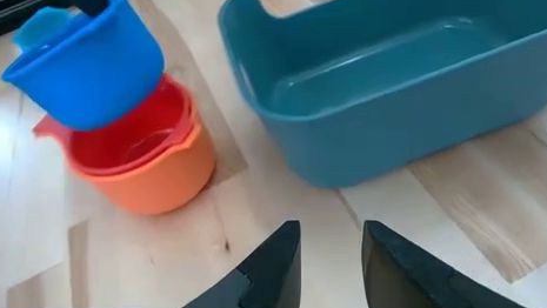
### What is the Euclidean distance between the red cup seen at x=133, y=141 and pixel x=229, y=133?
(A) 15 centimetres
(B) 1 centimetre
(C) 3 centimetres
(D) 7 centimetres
(D) 7 centimetres

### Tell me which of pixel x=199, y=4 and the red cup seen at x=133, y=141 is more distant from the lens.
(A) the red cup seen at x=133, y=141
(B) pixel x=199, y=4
(B) pixel x=199, y=4

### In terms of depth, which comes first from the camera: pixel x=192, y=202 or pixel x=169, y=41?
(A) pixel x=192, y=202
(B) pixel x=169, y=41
(A) pixel x=192, y=202

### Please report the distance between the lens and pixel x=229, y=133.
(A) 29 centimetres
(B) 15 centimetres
(A) 29 centimetres

